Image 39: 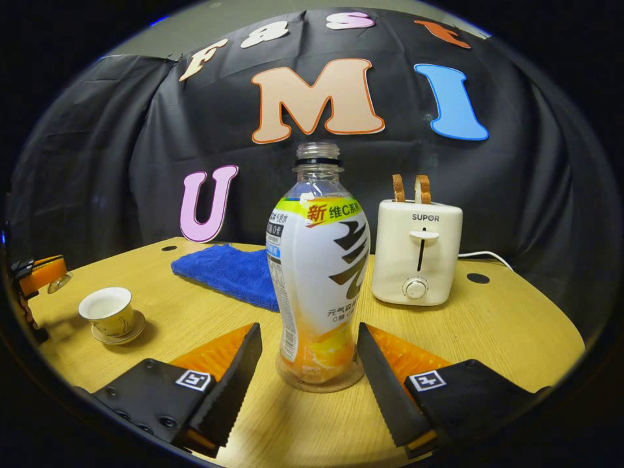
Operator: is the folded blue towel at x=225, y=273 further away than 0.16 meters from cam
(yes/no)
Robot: yes
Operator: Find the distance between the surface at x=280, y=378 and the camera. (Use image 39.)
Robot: 0.154 meters
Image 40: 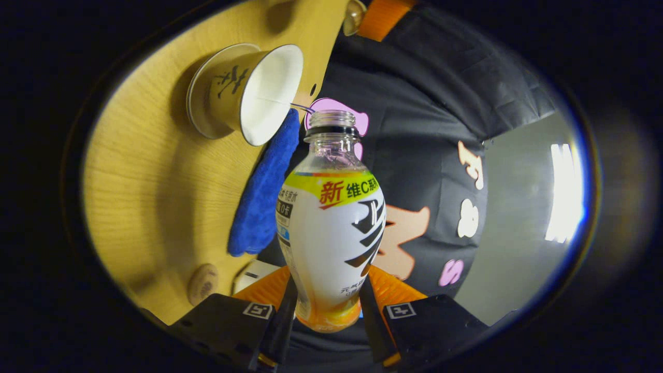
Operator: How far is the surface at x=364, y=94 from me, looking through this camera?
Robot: 0.715 meters
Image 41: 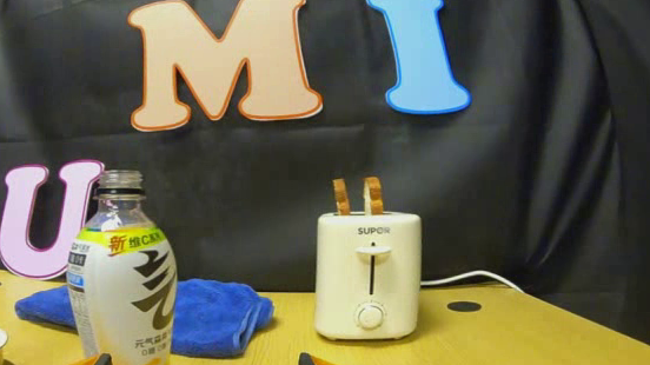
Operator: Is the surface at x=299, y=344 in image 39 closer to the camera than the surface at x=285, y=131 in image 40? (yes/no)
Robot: yes
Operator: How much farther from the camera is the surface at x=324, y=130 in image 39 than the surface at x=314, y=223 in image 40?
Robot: 0.436 meters
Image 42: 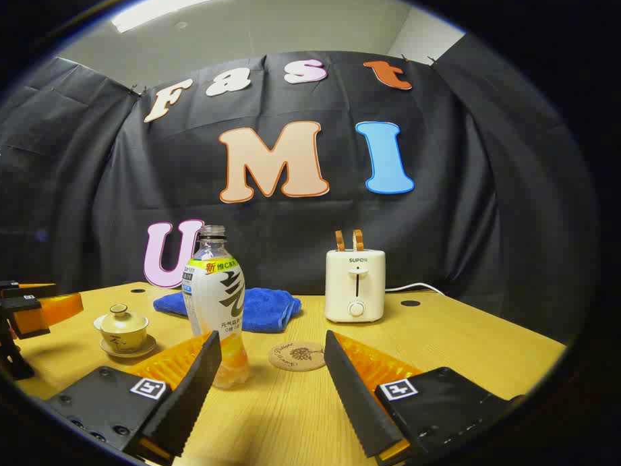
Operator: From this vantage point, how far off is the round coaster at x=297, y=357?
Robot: 0.272 meters
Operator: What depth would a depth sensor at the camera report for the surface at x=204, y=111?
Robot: 0.777 meters
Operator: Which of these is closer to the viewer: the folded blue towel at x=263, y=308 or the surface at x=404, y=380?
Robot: the surface at x=404, y=380
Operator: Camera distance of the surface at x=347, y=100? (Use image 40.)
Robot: 0.721 meters
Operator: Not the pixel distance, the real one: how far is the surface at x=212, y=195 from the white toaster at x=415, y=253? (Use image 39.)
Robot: 0.702 meters
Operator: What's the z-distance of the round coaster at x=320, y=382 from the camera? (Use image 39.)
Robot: 0.135 meters
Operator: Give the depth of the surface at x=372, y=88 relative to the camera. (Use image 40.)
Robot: 0.697 meters
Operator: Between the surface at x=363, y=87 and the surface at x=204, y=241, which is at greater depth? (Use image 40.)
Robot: the surface at x=363, y=87
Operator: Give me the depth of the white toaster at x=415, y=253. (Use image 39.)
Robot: 0.250 meters
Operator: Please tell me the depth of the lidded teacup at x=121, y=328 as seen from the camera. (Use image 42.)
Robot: 0.180 meters
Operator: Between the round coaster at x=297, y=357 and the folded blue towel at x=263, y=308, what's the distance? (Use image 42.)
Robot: 0.217 meters
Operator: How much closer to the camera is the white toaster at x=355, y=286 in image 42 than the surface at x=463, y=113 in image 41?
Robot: 0.262 meters
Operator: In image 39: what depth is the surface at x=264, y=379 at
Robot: 0.152 meters
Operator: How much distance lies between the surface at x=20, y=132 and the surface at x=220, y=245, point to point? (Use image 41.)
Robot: 0.612 meters
